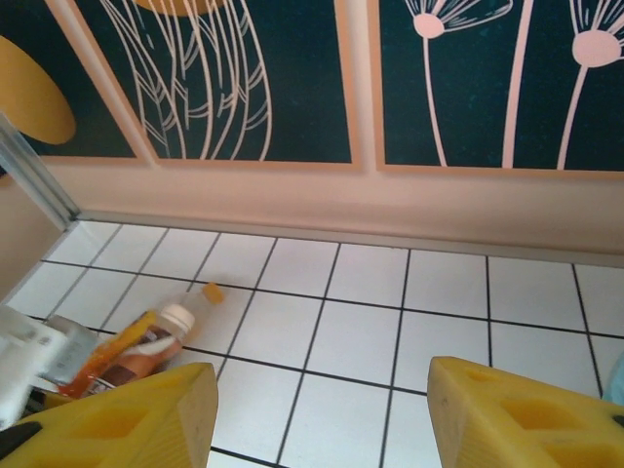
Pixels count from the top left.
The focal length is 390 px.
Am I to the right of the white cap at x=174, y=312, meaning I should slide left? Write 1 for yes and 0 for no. 1
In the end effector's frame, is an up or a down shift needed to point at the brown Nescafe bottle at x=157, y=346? Down.
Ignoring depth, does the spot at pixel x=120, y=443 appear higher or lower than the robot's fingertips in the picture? Lower.
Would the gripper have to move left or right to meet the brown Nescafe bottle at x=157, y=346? Left.
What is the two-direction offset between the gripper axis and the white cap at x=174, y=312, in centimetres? Left 16.9 cm and down 21.4 cm.
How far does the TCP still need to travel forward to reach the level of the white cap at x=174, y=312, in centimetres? 30.6 cm.
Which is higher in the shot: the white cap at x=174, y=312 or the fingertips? The white cap at x=174, y=312.
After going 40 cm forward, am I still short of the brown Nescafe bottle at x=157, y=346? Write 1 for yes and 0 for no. 0
